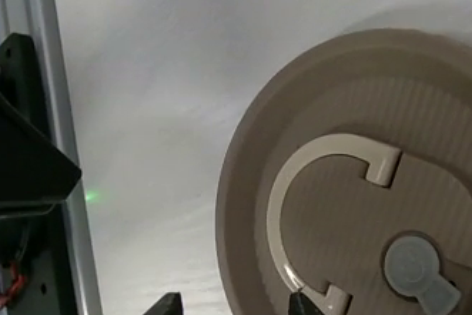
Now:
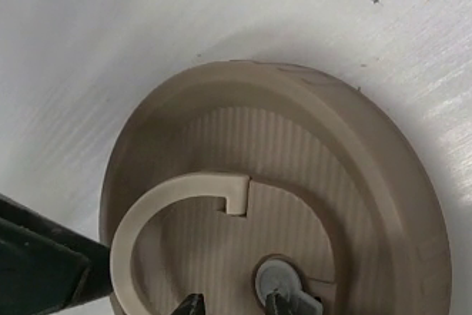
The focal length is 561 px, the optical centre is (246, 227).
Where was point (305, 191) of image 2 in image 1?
moved
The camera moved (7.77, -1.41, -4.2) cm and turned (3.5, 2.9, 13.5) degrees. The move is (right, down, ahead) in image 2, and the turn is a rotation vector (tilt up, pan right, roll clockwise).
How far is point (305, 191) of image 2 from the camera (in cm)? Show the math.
In image 1: it moved, so can't triangulate
Estimated depth ≈ 14.1 cm
